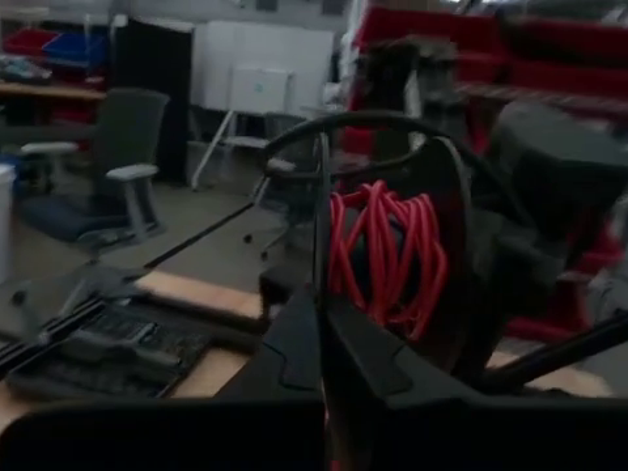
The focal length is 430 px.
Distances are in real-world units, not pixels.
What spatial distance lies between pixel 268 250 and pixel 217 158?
7.136ft

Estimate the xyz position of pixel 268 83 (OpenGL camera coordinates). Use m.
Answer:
(-0.479, 1.597, -4.425)

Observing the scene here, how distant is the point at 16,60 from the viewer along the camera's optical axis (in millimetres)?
3283

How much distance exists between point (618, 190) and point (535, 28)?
170.4cm

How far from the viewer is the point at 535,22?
161.3cm

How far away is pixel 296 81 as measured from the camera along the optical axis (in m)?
4.404

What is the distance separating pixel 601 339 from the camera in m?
0.470

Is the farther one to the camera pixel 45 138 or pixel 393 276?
pixel 45 138

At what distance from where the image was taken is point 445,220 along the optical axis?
137mm

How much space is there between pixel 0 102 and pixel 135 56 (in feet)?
4.062

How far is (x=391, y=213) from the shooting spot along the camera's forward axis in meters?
0.133

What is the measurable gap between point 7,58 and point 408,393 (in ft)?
14.308

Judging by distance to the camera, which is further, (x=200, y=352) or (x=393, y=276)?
(x=200, y=352)

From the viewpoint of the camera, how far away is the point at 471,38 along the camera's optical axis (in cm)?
173.1

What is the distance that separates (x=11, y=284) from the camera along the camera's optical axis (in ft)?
6.955

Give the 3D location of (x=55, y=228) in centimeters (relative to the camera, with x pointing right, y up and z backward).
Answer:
(-111.7, 3.1, -174.9)

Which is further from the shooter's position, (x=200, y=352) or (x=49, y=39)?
(x=49, y=39)
